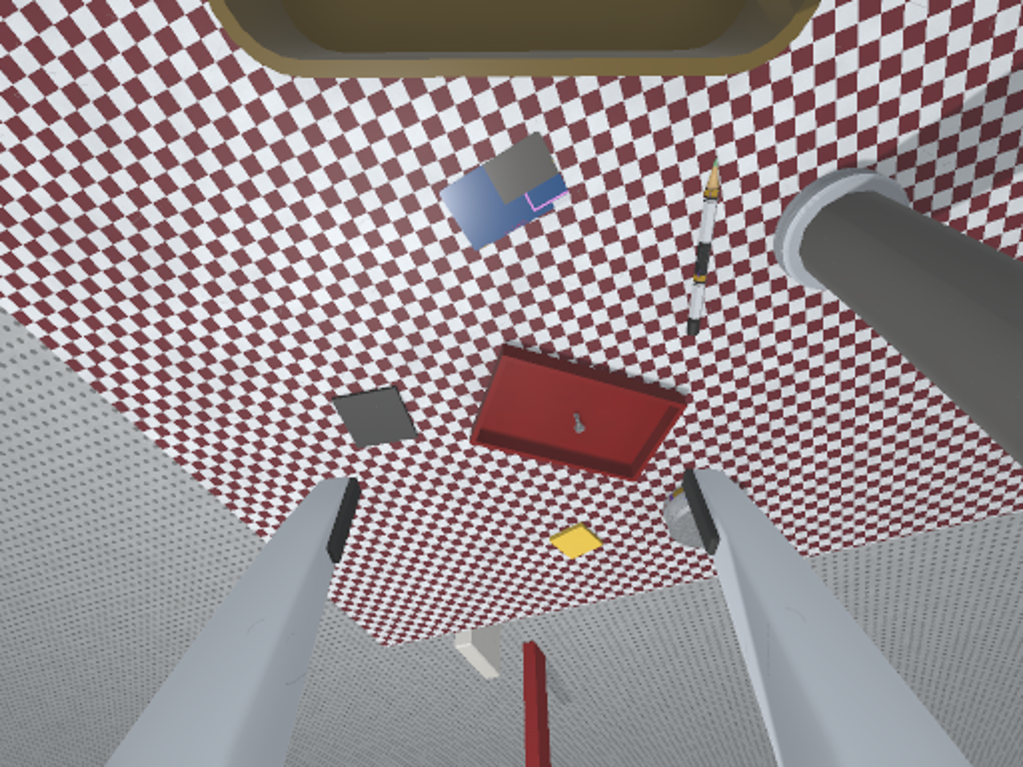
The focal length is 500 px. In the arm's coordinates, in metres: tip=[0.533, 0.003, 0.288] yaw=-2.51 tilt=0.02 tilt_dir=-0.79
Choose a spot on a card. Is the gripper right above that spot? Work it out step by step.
Card: at (506, 192)
Going straight down, the gripper lands at: (513, 168)
Gap right in the picture: about -0.006 m
Gap up in the picture: about -0.017 m
Picture right, in the arm's axes = (cos(yaw), sin(yaw)) = (cos(-2.51), sin(-2.51)) = (-0.807, -0.590)
Picture up, in the arm's axes = (-sin(yaw), cos(yaw)) = (0.590, -0.807)
Move = gap right * picture right + gap up * picture up = -0.006 * (-0.807, -0.590) + (-0.017) * (0.590, -0.807) = (-0.005, 0.017) m
Goal = tip + move = (0.533, 0.003) + (-0.005, 0.017) = (0.528, 0.020) m
Distance to move = sqrt((-0.005)^2 + 0.017^2) = 0.018 m
Lined up (within 0.02 m)? 0.018 < 0.02, so yes
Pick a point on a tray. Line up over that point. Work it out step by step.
Tray: at (552, 406)
Going straight down, the gripper lands at: (513, 168)
Gap right in the picture: about 0.033 m
Gap up in the picture: about -0.222 m
Picture right, in the arm's axes = (cos(yaw), sin(yaw)) = (cos(-2.51), sin(-2.51)) = (-0.807, -0.590)
Picture up, in the arm's axes = (-sin(yaw), cos(yaw)) = (0.590, -0.807)
Move = gap right * picture right + gap up * picture up = 0.033 * (-0.807, -0.590) + (-0.222) * (0.590, -0.807) = (-0.158, 0.160) m
Goal = tip + move = (0.533, 0.003) + (-0.158, 0.160) = (0.375, 0.163) m
Distance to move = sqrt((-0.158)^2 + 0.160^2) = 0.225 m
Lined up already (within 0.02 m)? 0.225 >= 0.02, so no
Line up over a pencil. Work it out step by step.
Pencil: at (704, 250)
Going straight down, the gripper lands at: (513, 168)
Gap right in the picture: about 0.149 m
Gap up in the picture: about -0.063 m
Picture right, in the arm's axes = (cos(yaw), sin(yaw)) = (cos(-2.51), sin(-2.51)) = (-0.807, -0.590)
Picture up, in the arm's axes = (-sin(yaw), cos(yaw)) = (0.590, -0.807)
Move = gap right * picture right + gap up * picture up = 0.149 * (-0.807, -0.590) + (-0.063) * (0.590, -0.807) = (-0.157, -0.037) m
Goal = tip + move = (0.533, 0.003) + (-0.157, -0.037) = (0.376, -0.034) m
Distance to move = sqrt((-0.157)^2 + (-0.037)^2) = 0.161 m
Lined up already (within 0.02 m)? 0.161 >= 0.02, so no
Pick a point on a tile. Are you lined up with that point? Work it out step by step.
Tile: at (376, 416)
Going straight down, the gripper lands at: (513, 168)
Gap right in the picture: about -0.143 m
Gap up in the picture: about -0.228 m
Picture right, in the arm's axes = (cos(yaw), sin(yaw)) = (cos(-2.51), sin(-2.51)) = (-0.807, -0.590)
Picture up, in the arm's axes = (-sin(yaw), cos(yaw)) = (0.590, -0.807)
Move = gap right * picture right + gap up * picture up = -0.143 * (-0.807, -0.590) + (-0.228) * (0.590, -0.807) = (-0.019, 0.268) m
Goal = tip + move = (0.533, 0.003) + (-0.019, 0.268) = (0.514, 0.271) m
Distance to move = sqrt((-0.019)^2 + 0.268^2) = 0.269 m
Lined up (within 0.02 m)? 0.269 >= 0.02, so no
